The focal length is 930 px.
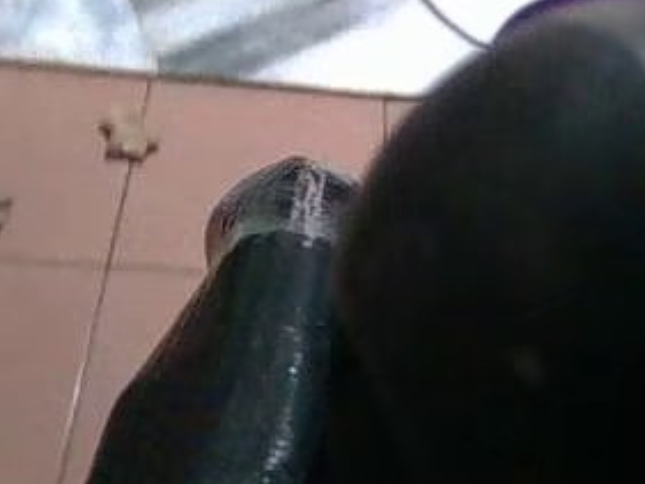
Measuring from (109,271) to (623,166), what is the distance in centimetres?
95.2

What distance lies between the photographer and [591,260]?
0.183 feet

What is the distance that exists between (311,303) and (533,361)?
16mm

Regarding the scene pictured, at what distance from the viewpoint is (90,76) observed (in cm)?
114.1

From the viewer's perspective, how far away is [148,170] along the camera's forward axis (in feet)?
3.482

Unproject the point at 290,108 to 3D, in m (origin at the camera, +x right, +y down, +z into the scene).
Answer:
(-0.039, -0.164, 1.135)

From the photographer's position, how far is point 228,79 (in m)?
1.157

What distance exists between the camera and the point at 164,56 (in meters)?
1.174

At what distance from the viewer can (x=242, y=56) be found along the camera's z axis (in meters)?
1.184

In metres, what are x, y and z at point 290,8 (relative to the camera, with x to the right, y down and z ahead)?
(-0.044, -0.318, 1.245)

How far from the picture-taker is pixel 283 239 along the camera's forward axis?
0.076m

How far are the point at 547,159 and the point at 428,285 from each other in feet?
0.038

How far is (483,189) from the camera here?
61mm

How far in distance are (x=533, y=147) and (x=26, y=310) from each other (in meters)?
0.939

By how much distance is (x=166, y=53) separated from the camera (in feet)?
3.860

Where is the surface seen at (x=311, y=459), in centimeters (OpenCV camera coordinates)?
(-0.1, 1.4, 6.3)
